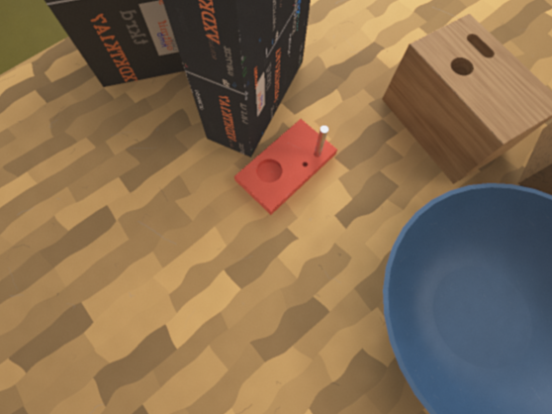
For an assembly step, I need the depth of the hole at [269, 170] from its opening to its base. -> approximately 0.6cm
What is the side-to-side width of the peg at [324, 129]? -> approximately 0.6cm
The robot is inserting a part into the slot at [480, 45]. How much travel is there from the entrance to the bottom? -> approximately 0.7cm
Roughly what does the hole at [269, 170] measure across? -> approximately 2.1cm
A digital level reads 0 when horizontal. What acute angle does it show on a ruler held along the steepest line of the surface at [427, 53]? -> approximately 1°
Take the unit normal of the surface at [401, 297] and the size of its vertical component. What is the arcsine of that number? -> approximately 44°
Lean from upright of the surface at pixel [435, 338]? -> approximately 83°
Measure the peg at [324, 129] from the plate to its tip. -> approximately 3.8cm
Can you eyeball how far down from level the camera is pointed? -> approximately 71°
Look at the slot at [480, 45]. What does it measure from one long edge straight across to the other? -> approximately 0.9cm
